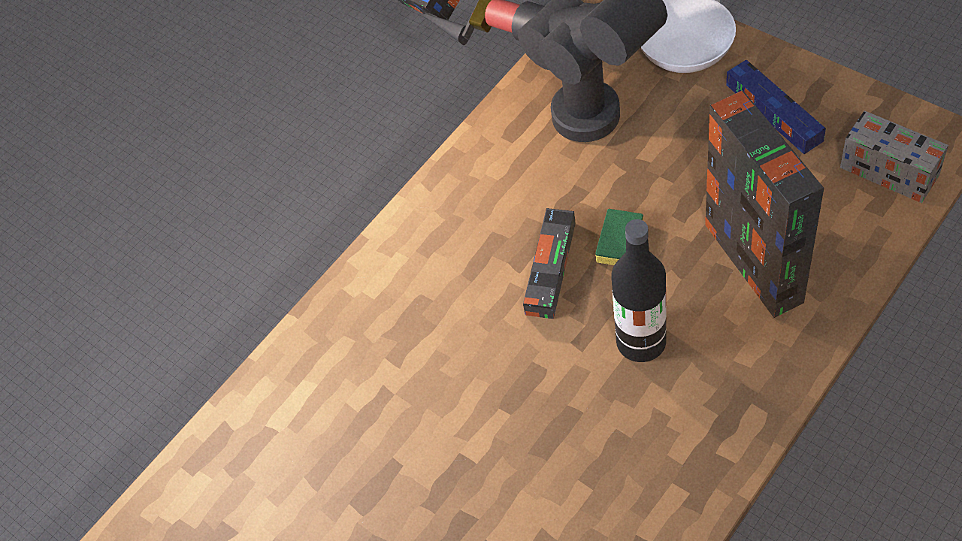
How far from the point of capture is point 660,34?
219.9 centimetres

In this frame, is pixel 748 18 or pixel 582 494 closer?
pixel 582 494

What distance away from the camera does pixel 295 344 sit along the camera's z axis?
196.0cm

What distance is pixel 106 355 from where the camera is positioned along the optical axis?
9.264 feet

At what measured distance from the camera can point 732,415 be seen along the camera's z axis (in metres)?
1.798

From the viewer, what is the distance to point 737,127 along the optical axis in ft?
5.600

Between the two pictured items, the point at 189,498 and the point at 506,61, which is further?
the point at 506,61

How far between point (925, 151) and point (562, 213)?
0.568 metres

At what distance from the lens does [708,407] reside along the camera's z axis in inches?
71.23

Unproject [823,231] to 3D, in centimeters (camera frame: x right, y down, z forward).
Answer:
(54.0, -6.2, 194.7)

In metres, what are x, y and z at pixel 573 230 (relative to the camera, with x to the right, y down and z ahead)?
(0.151, -0.065, 2.007)

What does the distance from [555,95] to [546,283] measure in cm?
38.3

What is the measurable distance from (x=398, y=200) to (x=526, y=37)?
0.345 metres

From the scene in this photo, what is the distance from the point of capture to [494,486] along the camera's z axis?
178.6cm

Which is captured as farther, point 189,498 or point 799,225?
point 189,498

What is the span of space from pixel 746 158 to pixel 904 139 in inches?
14.84

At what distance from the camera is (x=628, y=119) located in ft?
6.950
